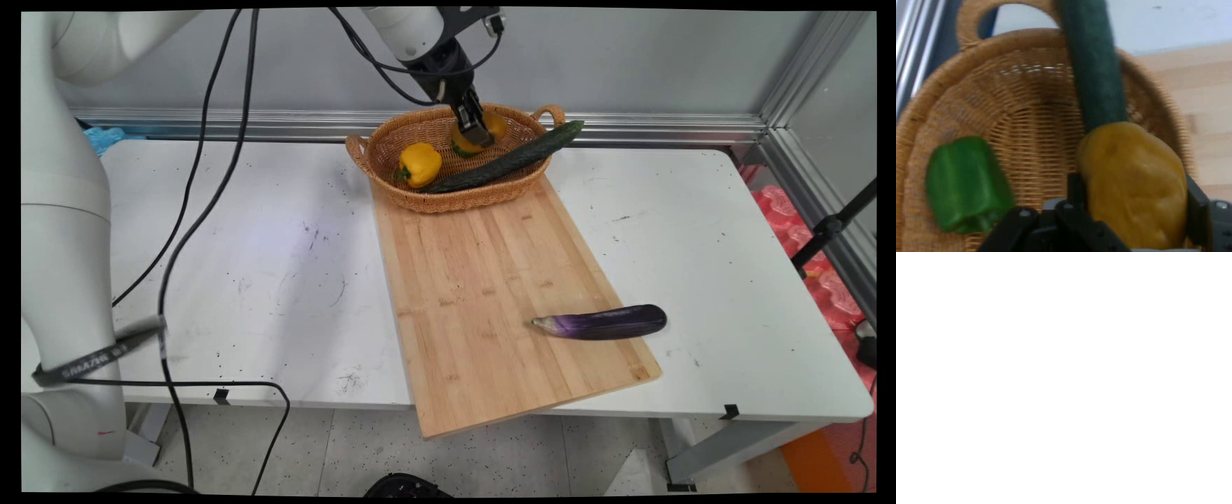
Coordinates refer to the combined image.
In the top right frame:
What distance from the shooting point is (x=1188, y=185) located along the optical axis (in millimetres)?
162

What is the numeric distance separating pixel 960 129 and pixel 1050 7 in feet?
0.499

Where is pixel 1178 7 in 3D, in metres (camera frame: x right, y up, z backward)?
(0.118, 0.123, -0.385)

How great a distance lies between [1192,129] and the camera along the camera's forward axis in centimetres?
35.3

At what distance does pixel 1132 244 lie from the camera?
0.143 m

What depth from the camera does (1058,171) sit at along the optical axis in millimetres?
361

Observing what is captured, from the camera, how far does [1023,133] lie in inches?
14.85

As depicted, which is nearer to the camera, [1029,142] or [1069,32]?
[1069,32]

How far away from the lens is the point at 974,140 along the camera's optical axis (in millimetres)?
336

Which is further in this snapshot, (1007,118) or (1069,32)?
(1007,118)

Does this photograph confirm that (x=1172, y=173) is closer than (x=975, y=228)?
Yes

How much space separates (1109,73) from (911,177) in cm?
20.3

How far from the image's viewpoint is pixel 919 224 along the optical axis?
1.103 feet

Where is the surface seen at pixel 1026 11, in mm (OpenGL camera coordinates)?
(-42, 129, -422)

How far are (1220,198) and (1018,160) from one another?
19.2cm

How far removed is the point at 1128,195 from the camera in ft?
0.491

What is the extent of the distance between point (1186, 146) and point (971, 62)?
0.667 ft
